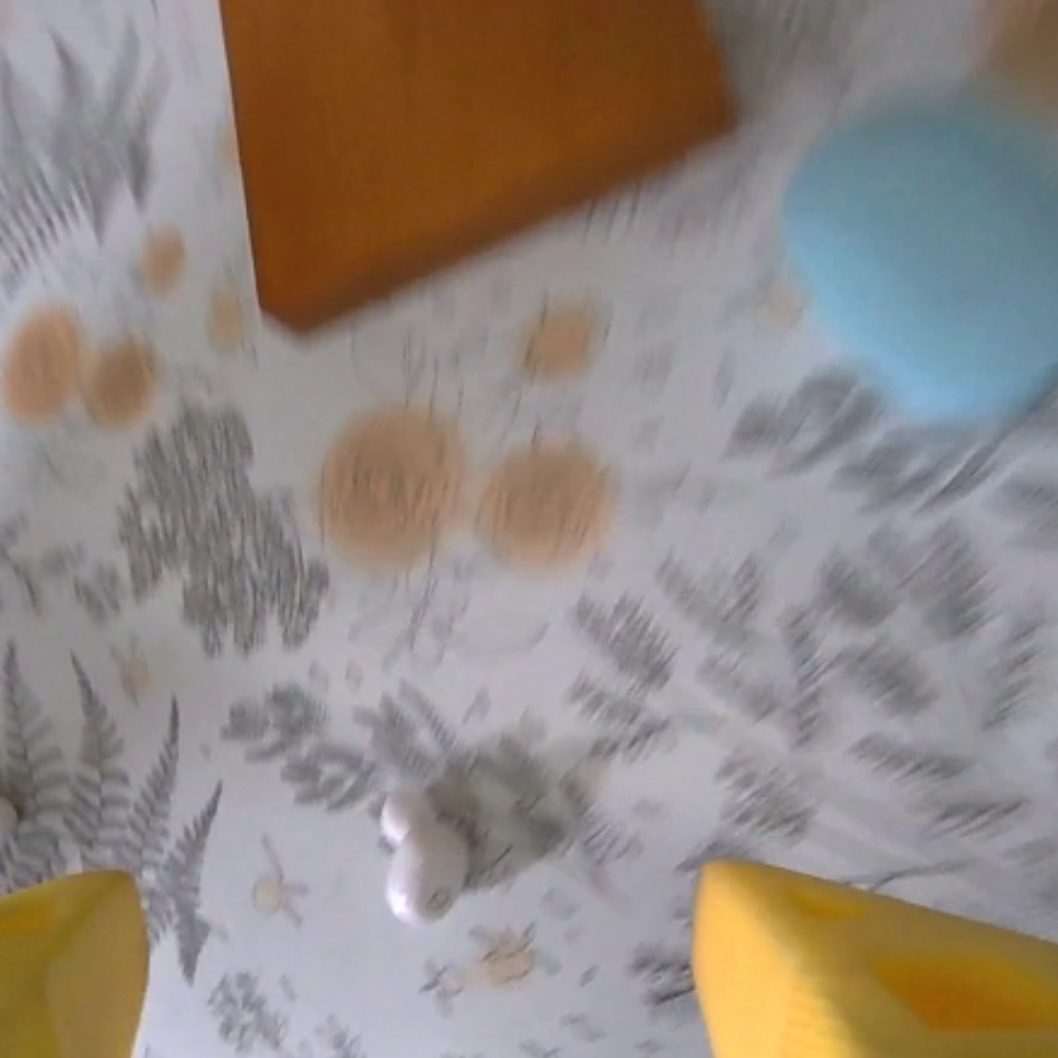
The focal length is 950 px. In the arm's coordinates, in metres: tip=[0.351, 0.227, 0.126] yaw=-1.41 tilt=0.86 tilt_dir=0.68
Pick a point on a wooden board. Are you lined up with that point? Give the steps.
Wooden board: pixel (462, 109)
Spot straight below the gripper: (691, 864)
Gap right in the image: about -0.029 m
Gap up in the image: about 0.170 m
Image right, in the arm's axes = (cos(yaw), sin(yaw)) = (cos(-1.41), sin(-1.41)) = (0.160, -0.987)
Image up, in the arm's axes = (-sin(yaw), cos(yaw)) = (0.987, 0.160)
Move = gap right * image right + gap up * image up = -0.029 * (0.160, -0.987) + 0.170 * (0.987, 0.160) = (0.163, 0.056) m
New position = tip + move = (0.351, 0.227) + (0.163, 0.056) = (0.514, 0.283) m
Length of the move = sqrt(0.163^2 + 0.056^2) = 0.172 m
Lined up (within 0.02 m)? 0.172 >= 0.02, so no
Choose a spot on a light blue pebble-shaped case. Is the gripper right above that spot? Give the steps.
Light blue pebble-shaped case: pixel (945, 254)
Spot straight below the gripper: (691, 864)
Gap right in the image: about 0.060 m
Gap up in the image: about 0.097 m
Image right, in the arm's axes = (cos(yaw), sin(yaw)) = (cos(-1.41), sin(-1.41)) = (0.160, -0.987)
Image up, in the arm's axes = (-sin(yaw), cos(yaw)) = (0.987, 0.160)
Move = gap right * image right + gap up * image up = 0.060 * (0.160, -0.987) + 0.097 * (0.987, 0.160) = (0.105, -0.044) m
New position = tip + move = (0.351, 0.227) + (0.105, -0.044) = (0.456, 0.183) m
Length of the move = sqrt(0.105^2 + (-0.044)^2) = 0.114 m
Lined up (within 0.02 m)? 0.114 >= 0.02, so no
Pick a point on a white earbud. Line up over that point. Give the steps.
White earbud: pixel (421, 858)
Spot straight below the gripper: (691, 864)
Gap right in the image: about -0.052 m
Gap up in the image: about 0.001 m
Image right, in the arm's axes = (cos(yaw), sin(yaw)) = (cos(-1.41), sin(-1.41)) = (0.160, -0.987)
Image up, in the arm's axes = (-sin(yaw), cos(yaw)) = (0.987, 0.160)
Move = gap right * image right + gap up * image up = -0.052 * (0.160, -0.987) + 0.001 * (0.987, 0.160) = (-0.007, 0.051) m
New position = tip + move = (0.351, 0.227) + (-0.007, 0.051) = (0.344, 0.278) m
Length of the move = sqrt((-0.007)^2 + 0.051^2) = 0.051 m
Lined up to begin with (within 0.02 m)? 0.051 >= 0.02, so no
